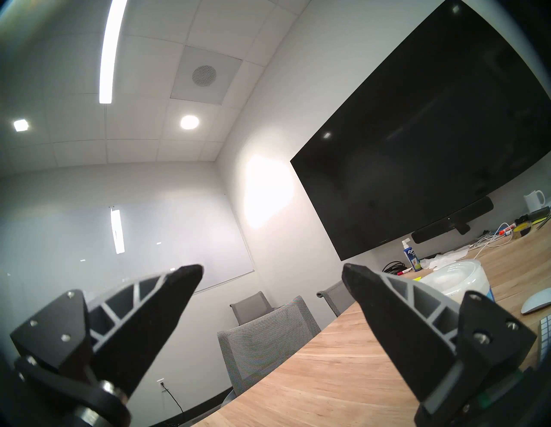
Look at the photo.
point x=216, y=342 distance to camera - 213 cm
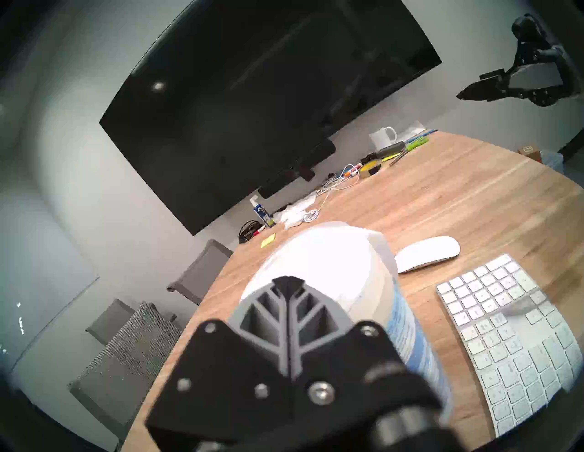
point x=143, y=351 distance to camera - 71 cm
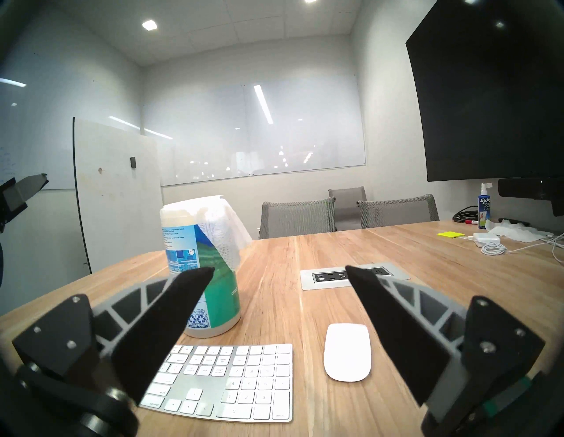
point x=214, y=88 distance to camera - 273 cm
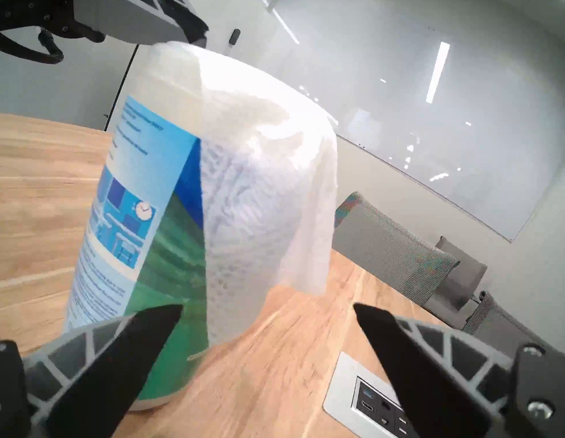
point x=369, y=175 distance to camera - 246 cm
